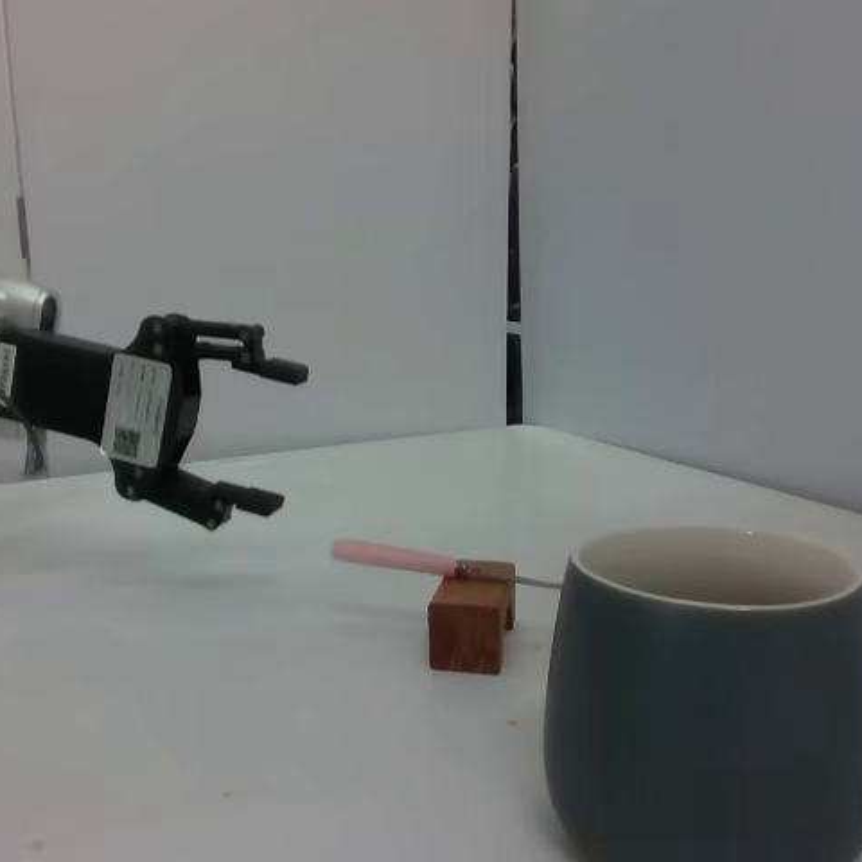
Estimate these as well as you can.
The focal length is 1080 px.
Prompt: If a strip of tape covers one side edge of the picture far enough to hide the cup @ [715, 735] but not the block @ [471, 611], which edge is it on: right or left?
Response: Right

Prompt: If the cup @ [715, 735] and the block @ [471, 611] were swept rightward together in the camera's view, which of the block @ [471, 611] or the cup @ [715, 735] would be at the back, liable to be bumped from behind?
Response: The block

